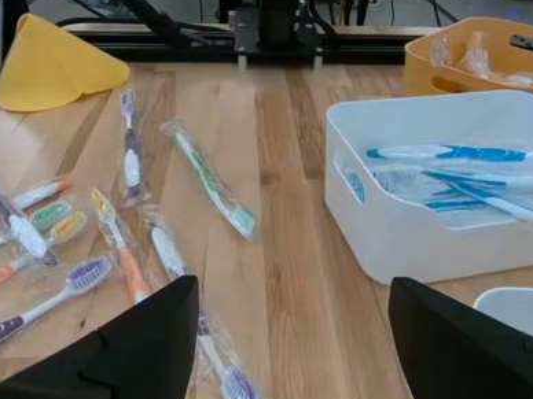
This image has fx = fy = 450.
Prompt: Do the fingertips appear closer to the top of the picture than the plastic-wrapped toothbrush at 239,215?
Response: No

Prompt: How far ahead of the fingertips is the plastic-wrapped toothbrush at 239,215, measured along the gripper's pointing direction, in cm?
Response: 23.9 cm

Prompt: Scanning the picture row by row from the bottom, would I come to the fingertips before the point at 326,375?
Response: No

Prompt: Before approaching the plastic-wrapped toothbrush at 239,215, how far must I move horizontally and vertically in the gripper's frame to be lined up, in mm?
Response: Left 22 mm / down 67 mm

